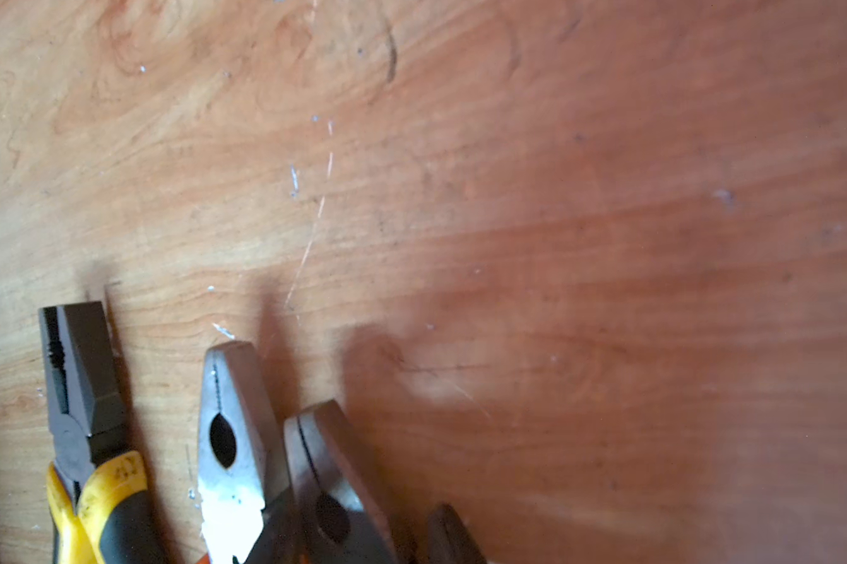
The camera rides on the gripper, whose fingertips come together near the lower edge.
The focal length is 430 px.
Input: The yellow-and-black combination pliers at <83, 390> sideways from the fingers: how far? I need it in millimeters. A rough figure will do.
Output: Left: 91 millimeters.
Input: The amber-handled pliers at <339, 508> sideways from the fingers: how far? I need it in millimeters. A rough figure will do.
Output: Left: 5 millimeters.
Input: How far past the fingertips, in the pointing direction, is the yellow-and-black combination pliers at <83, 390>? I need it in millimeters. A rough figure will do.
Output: Around 45 millimeters.
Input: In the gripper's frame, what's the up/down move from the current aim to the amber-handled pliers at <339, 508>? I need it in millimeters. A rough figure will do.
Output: Up: 8 millimeters.
